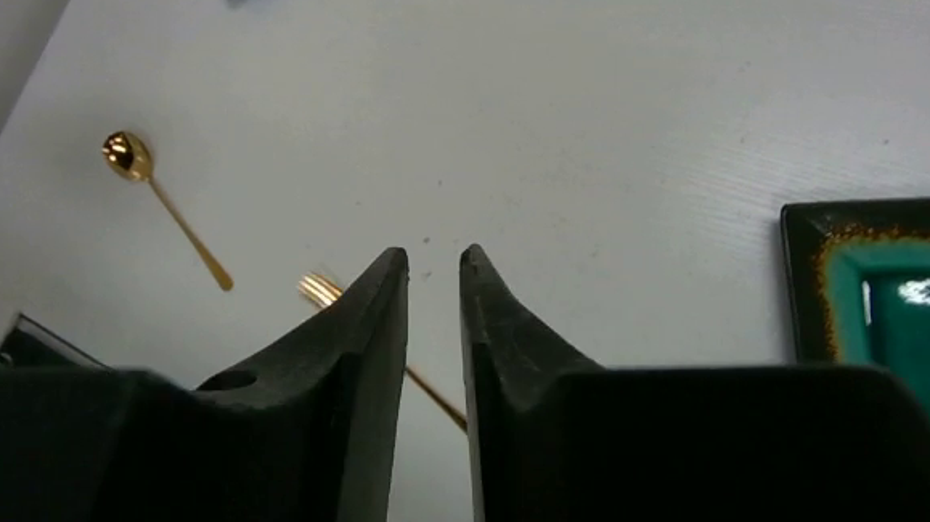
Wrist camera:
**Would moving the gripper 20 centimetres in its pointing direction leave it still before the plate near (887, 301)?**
no

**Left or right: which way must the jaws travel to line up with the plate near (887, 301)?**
right

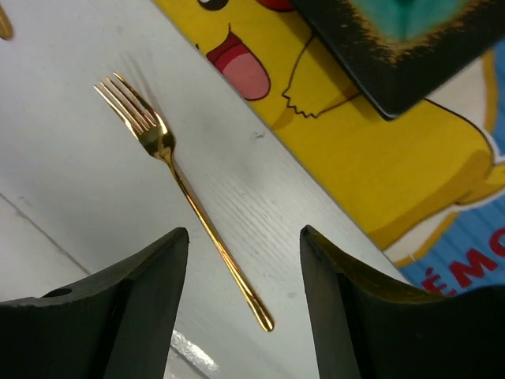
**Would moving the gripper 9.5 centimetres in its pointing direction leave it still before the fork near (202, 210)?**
no

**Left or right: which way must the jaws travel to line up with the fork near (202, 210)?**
left

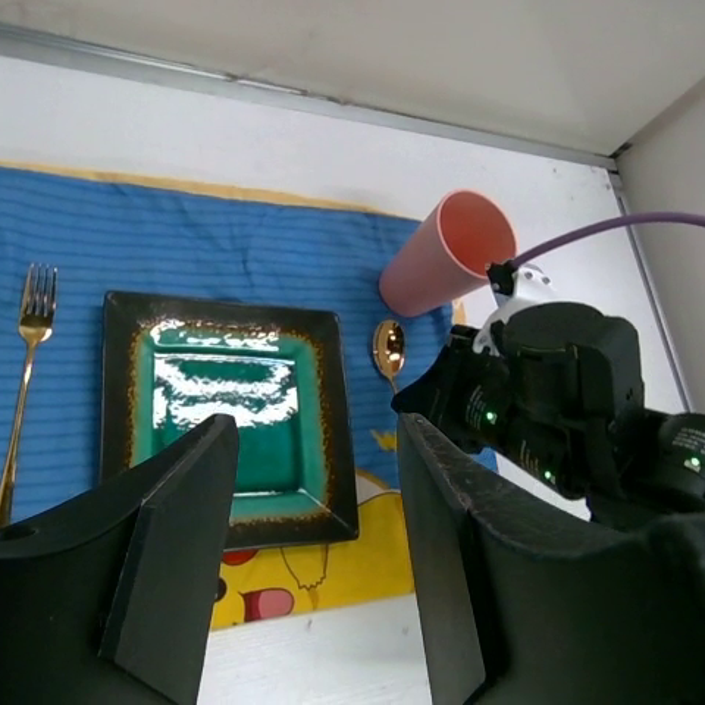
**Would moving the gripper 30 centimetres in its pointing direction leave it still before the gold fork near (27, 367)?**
no

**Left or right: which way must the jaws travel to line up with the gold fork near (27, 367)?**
left

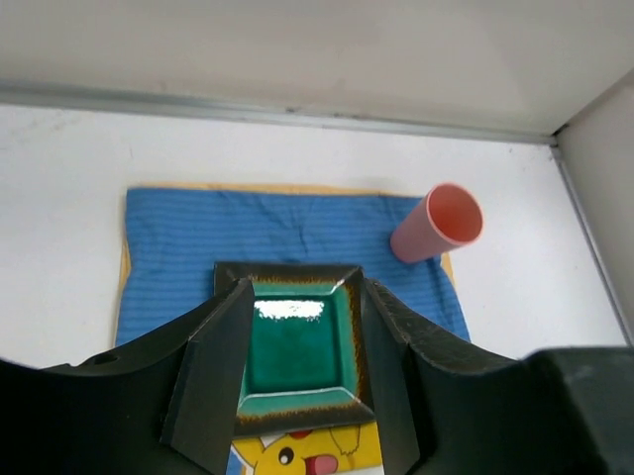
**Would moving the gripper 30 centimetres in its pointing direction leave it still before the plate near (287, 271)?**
no

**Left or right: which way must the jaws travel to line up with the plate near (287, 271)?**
left

